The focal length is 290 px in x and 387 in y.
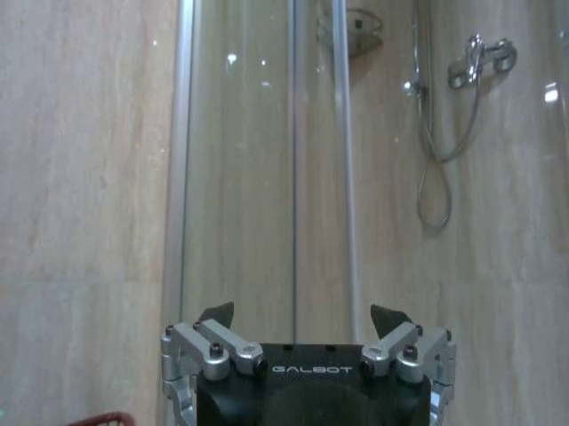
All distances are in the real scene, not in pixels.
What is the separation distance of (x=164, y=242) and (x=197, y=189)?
0.128 meters

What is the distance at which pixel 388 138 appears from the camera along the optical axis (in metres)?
1.269

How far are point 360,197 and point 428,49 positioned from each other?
1.768ft

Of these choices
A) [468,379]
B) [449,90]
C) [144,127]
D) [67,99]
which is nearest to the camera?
[67,99]

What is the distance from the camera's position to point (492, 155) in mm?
1036

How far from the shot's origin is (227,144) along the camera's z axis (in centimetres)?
65.1

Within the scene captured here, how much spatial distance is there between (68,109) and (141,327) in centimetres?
38.2

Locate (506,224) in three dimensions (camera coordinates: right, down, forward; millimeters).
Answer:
(754, 24, 979)

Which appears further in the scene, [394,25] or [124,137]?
[394,25]

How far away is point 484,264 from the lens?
99.6 centimetres

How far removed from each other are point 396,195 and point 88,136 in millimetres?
1073

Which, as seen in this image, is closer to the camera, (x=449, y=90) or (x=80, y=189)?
(x=80, y=189)

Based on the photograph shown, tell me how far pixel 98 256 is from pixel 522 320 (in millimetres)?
1209

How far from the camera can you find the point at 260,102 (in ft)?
1.930

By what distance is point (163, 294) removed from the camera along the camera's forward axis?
691 mm

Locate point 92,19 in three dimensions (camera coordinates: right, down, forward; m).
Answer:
(-0.429, -0.325, 0.641)

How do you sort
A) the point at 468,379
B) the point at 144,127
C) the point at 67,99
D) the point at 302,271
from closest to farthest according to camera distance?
the point at 302,271 → the point at 67,99 → the point at 144,127 → the point at 468,379

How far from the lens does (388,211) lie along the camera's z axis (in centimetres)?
123.0

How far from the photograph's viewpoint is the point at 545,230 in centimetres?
91.3

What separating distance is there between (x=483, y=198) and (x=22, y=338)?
1306 millimetres

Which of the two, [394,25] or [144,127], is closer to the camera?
[144,127]

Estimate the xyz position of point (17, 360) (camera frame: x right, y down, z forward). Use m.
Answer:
(-0.474, 0.194, 0.512)

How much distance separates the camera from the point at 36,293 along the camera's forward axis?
0.537m
